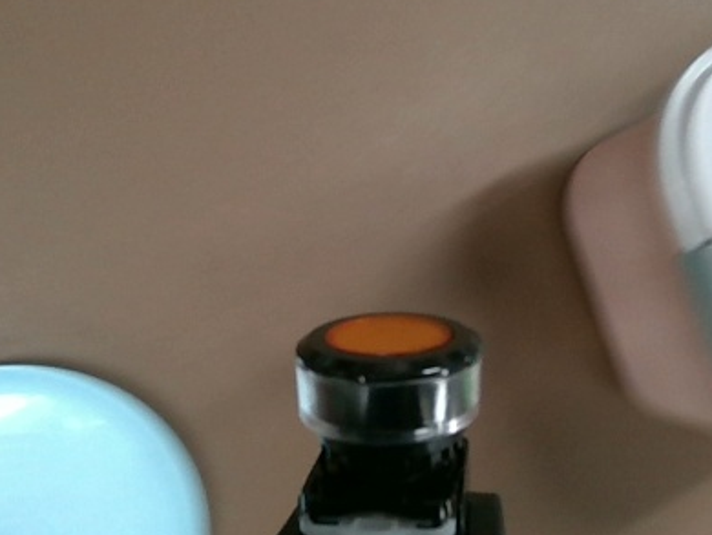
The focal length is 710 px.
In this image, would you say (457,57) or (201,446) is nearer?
(201,446)

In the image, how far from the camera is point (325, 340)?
0.440 ft

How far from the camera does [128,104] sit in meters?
0.407

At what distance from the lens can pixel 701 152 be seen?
0.322 metres

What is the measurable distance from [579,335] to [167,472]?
273 millimetres

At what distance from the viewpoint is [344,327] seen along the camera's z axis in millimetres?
143

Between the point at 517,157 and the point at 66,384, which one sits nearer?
the point at 66,384

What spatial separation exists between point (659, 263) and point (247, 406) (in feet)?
0.794

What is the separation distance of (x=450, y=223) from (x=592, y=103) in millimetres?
142

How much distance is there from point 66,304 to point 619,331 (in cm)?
32.4

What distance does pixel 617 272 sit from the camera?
411mm

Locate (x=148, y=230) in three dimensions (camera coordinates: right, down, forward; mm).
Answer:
(-112, -20, 405)

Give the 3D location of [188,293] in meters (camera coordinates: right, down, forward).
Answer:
(-0.092, 0.015, 0.407)

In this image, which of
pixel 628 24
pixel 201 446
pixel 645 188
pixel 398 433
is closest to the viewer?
pixel 398 433

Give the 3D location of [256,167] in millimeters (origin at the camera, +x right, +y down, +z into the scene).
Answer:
(-56, -58, 422)

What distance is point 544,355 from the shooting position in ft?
1.512

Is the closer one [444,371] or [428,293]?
[444,371]

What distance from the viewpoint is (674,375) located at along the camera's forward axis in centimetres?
39.5

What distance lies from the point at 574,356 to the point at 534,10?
0.239 meters

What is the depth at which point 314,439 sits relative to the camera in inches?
16.46

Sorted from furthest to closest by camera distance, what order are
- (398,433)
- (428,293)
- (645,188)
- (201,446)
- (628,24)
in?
(628,24)
(428,293)
(201,446)
(645,188)
(398,433)

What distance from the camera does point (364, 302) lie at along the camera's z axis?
1.419 ft

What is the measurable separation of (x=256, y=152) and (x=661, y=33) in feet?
1.029
